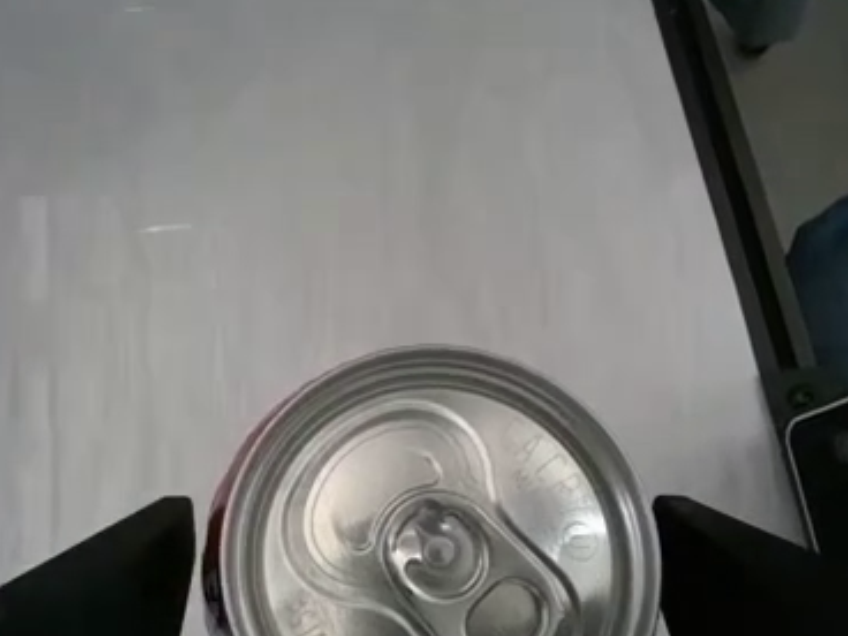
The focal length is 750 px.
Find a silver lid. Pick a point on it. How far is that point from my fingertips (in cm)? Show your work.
Where the fingertips would meet: pixel (414, 527), depth ≈ 11.0 cm
Silver lid: pixel (438, 551), depth ≈ 9.1 cm
Ahead = object depth - fingertip depth = 9.1 - 11.0 = -1.9 cm
Right of the fingertips ≈ 0.1 cm
Down from the fingertips ≈ 0.0 cm
Total distance = sqrt(ahead^2 + right^2 + down^2) = sqrt((-1.9)^2 + 0.1^2 + 0.0^2) = 1.9 cm
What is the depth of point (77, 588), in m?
0.074
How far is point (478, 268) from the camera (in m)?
0.241
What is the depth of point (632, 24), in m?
0.270
